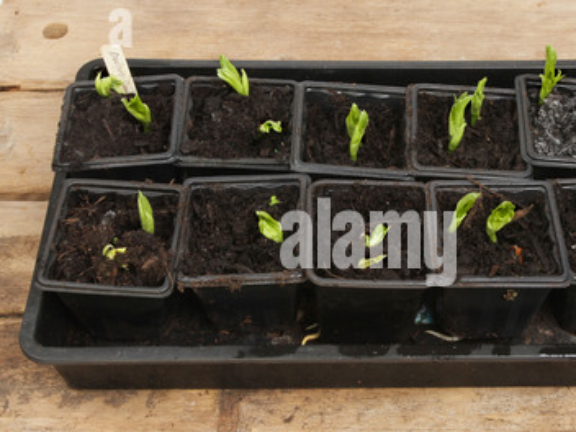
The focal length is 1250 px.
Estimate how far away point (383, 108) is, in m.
0.80
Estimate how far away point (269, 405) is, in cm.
72.0
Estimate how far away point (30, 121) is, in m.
0.83
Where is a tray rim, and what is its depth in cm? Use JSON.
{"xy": [329, 349], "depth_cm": 70.1}
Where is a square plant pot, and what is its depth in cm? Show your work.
Position in the image: (372, 283)
Edges: (367, 180), (369, 342)
Span in pixels = √((369 − 367)² + (342 − 180)²) = 162 px
Actual span ≈ 9.2 cm
Depth = focal length × actual span / span in pixels = 1250 × 9.2 / 162 = 71.0 cm
